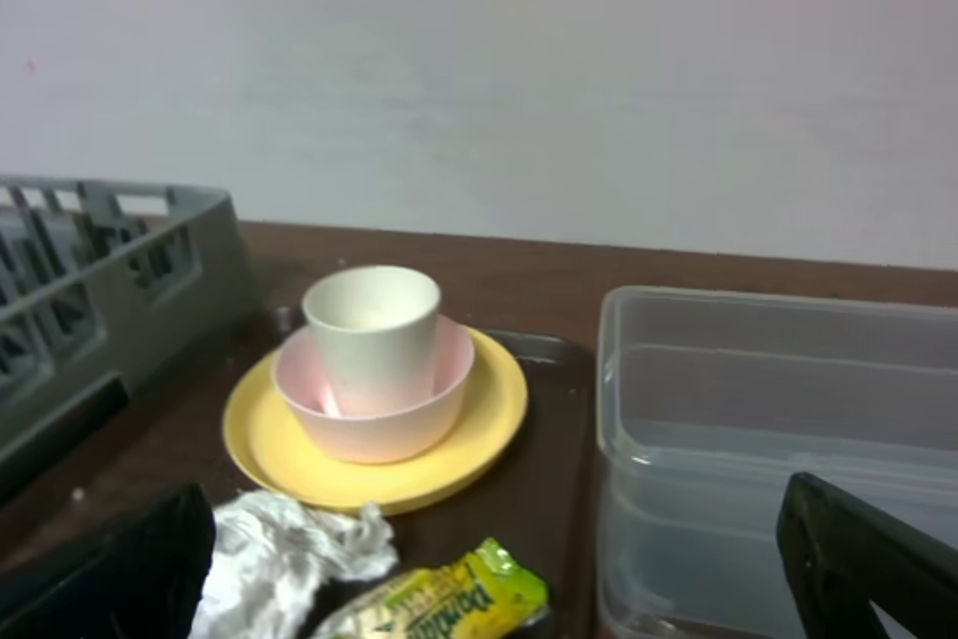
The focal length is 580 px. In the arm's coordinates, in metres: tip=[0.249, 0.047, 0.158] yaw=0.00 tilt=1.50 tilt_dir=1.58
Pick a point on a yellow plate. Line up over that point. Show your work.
Yellow plate: pixel (274, 453)
Where the gripper would land: below the picture
Gap right in the picture ≈ -0.131 m
Gap up in the picture ≈ 0.188 m
Picture right, in the arm's axes = (cos(yaw), sin(yaw)) = (cos(0.00), sin(0.00)) = (1.000, 0.000)
Picture up, in the arm's axes = (-sin(yaw), cos(yaw)) = (0.000, 1.000)
Move = gap right × picture right + gap up × picture up = -0.131 × (1.000, 0.000) + 0.188 × (0.000, 1.000) = (-0.131, 0.188) m
Target = tip + move = (0.249, 0.047) + (-0.131, 0.188) = (0.118, 0.235) m
Distance to move = √((-0.131)² + 0.188²) = 0.229 m
Already lined up (within 0.02 m)? 0.229 ≥ 0.02, so no
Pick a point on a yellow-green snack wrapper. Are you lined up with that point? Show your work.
Yellow-green snack wrapper: pixel (472, 600)
Where the gripper would land: below the picture
Gap right in the picture ≈ -0.012 m
Gap up in the picture ≈ 0.086 m
Picture right, in the arm's axes = (cos(yaw), sin(yaw)) = (cos(0.00), sin(0.00)) = (1.000, 0.000)
Picture up, in the arm's axes = (-sin(yaw), cos(yaw)) = (0.000, 1.000)
Move = gap right × picture right + gap up × picture up = -0.012 × (1.000, 0.000) + 0.086 × (0.000, 1.000) = (-0.012, 0.086) m
Target = tip + move = (0.249, 0.047) + (-0.012, 0.086) = (0.237, 0.133) m
Distance to move = √((-0.012)² + 0.086²) = 0.087 m
Lined up (within 0.02 m)? 0.087 ≥ 0.02, so no
